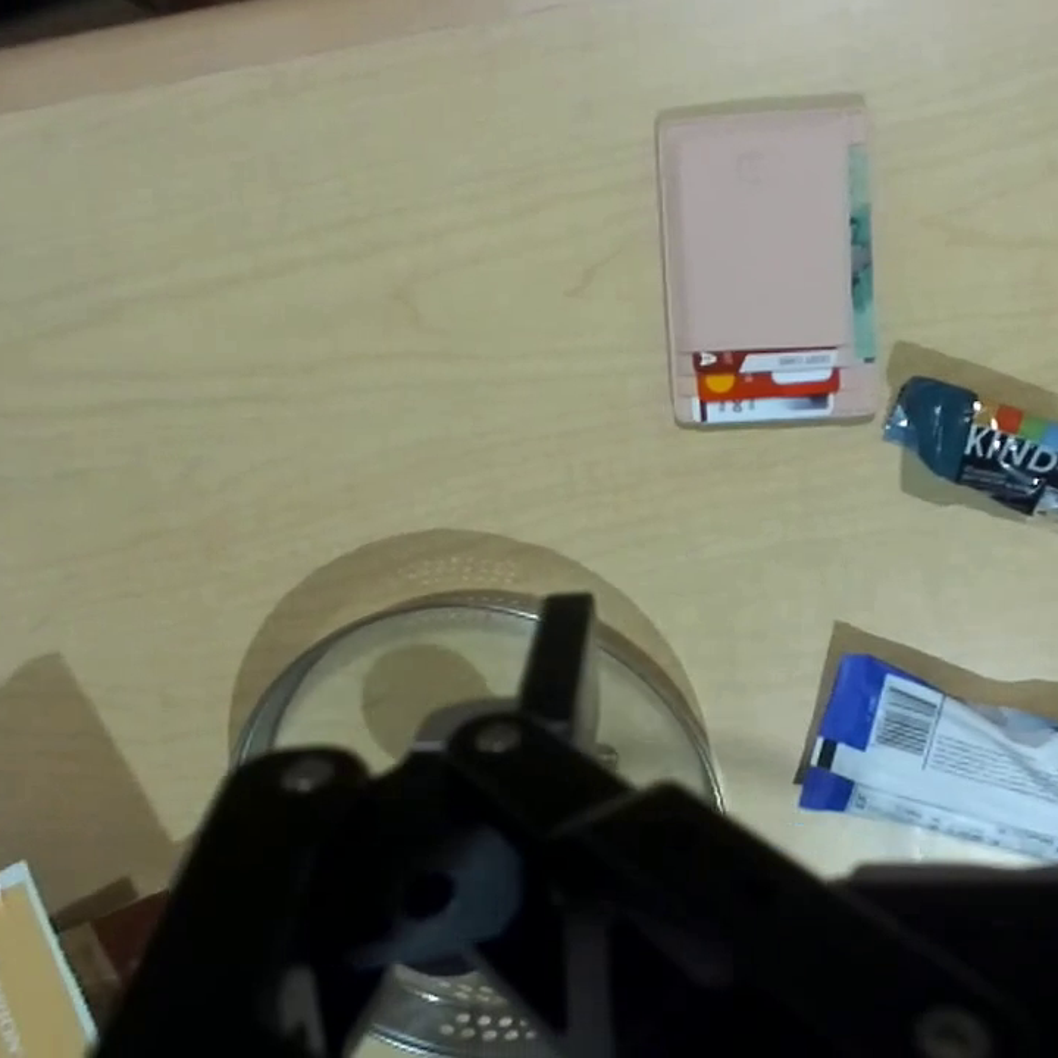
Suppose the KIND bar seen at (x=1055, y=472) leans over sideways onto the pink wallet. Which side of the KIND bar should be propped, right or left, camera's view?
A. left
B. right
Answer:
A
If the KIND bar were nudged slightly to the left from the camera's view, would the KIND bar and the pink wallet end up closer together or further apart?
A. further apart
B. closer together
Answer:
B
